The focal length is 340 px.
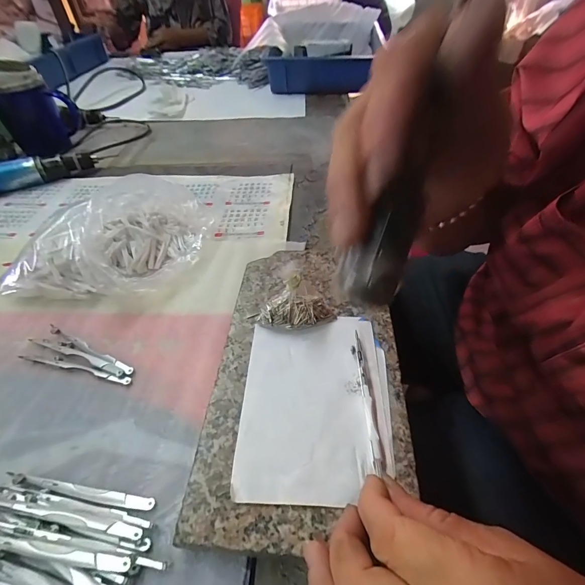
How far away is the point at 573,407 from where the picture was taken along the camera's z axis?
253 mm

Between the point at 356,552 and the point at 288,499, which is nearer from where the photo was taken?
the point at 356,552

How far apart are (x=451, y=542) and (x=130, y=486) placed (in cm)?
19.6

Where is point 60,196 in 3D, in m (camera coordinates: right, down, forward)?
(-0.348, -0.144, 0.503)

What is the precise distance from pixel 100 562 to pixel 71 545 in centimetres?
2.1

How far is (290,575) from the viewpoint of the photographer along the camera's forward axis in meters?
0.190

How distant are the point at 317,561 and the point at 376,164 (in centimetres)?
17.7

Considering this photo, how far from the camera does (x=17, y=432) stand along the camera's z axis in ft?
0.828

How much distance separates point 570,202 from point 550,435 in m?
0.197

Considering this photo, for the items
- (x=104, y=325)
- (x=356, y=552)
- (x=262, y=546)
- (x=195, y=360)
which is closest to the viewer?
(x=356, y=552)

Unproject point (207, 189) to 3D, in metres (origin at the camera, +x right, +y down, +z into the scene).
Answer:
(-0.126, -0.153, 0.499)

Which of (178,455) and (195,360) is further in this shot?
(195,360)

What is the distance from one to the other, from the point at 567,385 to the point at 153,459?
0.307 metres

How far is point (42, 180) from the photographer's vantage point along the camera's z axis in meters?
0.524

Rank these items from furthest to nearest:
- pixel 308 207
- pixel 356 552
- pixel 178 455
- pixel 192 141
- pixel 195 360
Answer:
pixel 192 141, pixel 308 207, pixel 195 360, pixel 178 455, pixel 356 552

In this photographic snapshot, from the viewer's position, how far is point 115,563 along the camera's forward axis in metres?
0.185

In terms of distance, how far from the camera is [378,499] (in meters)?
0.161

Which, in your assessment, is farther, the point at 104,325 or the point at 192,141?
the point at 192,141

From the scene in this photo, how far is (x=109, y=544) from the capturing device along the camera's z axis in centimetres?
19.3

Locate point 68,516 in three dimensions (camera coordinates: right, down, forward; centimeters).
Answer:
(-13.6, 13.7, 20.4)

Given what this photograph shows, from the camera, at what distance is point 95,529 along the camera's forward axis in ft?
0.652

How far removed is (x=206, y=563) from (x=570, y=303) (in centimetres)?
29.3

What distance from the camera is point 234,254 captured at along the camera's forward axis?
38.8 centimetres
